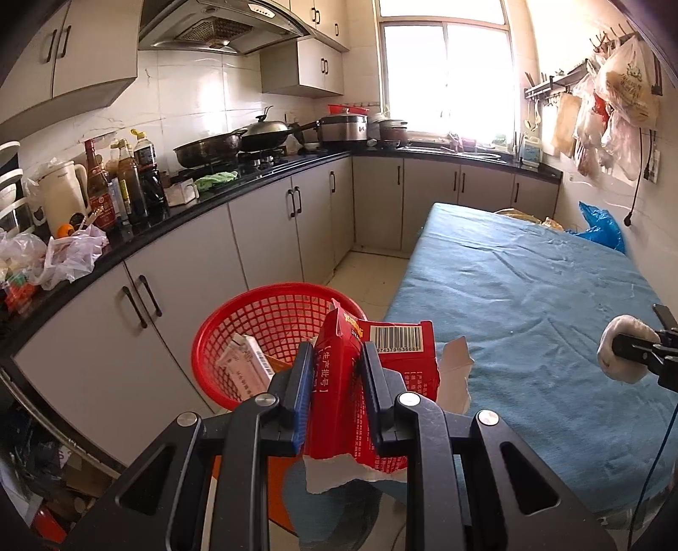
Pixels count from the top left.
From the lens, point x=292, y=172 is about 1.052 m away.
Of point x=423, y=186 and point x=193, y=403, the more distant from the viewpoint is point x=423, y=186.
Of point x=321, y=293 and point x=487, y=127, the one farther from the camera is point x=487, y=127.
